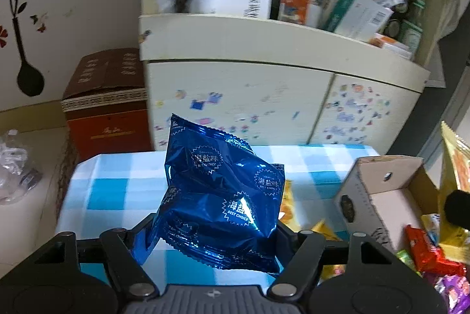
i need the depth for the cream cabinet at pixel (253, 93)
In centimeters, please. 32.1 centimeters
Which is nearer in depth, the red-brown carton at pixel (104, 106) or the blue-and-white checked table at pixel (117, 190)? The blue-and-white checked table
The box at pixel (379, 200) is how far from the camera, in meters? 0.316 meters
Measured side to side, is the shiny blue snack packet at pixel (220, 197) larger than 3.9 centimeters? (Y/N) Y
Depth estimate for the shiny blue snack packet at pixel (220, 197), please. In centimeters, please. 11.9 centimeters
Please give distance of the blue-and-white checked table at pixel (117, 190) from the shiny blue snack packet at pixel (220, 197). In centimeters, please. 23.6 centimeters
